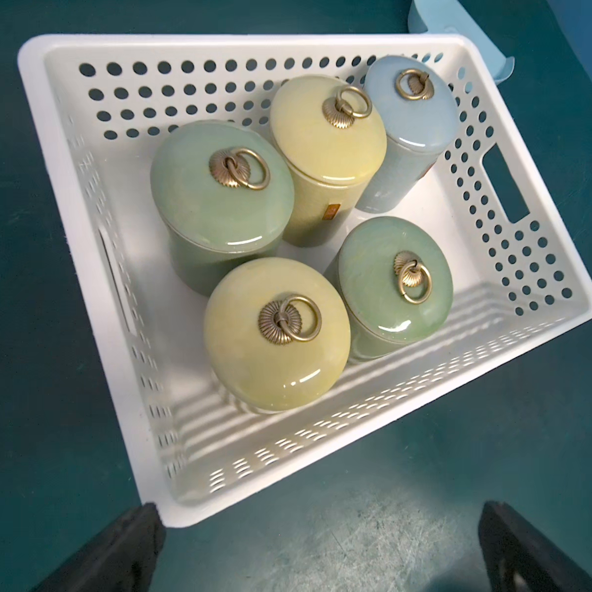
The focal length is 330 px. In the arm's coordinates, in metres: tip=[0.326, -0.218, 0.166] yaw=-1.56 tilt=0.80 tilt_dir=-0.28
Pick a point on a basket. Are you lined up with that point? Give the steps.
Basket: at (316, 441)
Spot straight below the gripper: (277, 475)
Offset right in the picture ≈ 0.022 m
Offset up in the picture ≈ 0.015 m
Picture right, in the arm's axes = (cos(yaw), sin(yaw)) = (cos(-1.56), sin(-1.56)) = (0.011, -1.000)
Picture up, in the arm's axes = (-sin(yaw), cos(yaw)) = (1.000, 0.011)
Move = offset right × picture right + offset up × picture up = 0.022 × (0.011, -1.000) + 0.015 × (1.000, 0.011) = (0.015, -0.022) m
Target = tip + move = (0.326, -0.218) + (0.015, -0.022) = (0.341, -0.240) m
Length of the move = √(0.015² + (-0.022)²) = 0.027 m
Lined up (within 0.02 m)? 0.027 ≥ 0.02, so no
